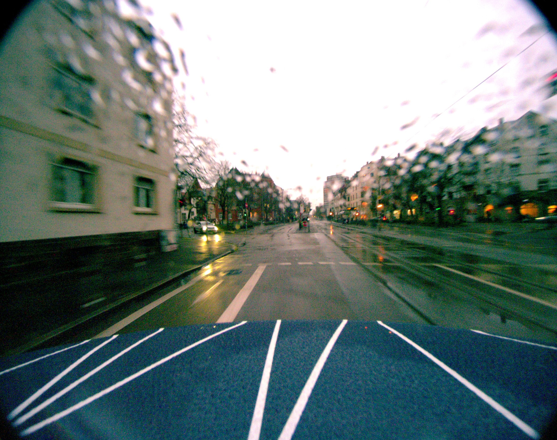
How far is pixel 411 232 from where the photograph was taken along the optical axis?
17041 mm

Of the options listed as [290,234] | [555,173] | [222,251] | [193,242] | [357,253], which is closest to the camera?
[357,253]

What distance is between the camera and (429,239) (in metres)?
12.2

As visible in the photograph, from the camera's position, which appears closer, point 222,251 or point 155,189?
point 155,189

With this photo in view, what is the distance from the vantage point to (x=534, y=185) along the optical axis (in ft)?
121

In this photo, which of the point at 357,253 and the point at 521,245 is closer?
the point at 357,253

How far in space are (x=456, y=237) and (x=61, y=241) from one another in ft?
64.3

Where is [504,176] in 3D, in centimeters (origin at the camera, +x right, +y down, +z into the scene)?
(4466, -912, 3889)

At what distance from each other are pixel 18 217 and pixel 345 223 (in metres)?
37.4

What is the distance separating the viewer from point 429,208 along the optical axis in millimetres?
55108

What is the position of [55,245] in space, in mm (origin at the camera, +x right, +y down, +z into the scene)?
(-6475, 667, 5662)

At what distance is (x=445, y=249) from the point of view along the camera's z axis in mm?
9022

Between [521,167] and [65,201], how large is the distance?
62933 millimetres

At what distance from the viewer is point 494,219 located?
34.9m

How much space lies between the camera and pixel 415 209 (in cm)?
5800

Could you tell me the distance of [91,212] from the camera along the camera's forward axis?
6.83m

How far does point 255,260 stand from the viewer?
8428mm

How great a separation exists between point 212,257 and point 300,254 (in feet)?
14.1

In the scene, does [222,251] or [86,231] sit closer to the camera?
[86,231]

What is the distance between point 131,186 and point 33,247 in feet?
12.2

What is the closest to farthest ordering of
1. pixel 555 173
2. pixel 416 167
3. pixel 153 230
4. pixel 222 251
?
pixel 153 230 → pixel 222 251 → pixel 416 167 → pixel 555 173

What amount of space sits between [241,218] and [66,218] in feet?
209

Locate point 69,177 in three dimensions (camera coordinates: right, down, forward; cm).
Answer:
(-669, -141, 622)
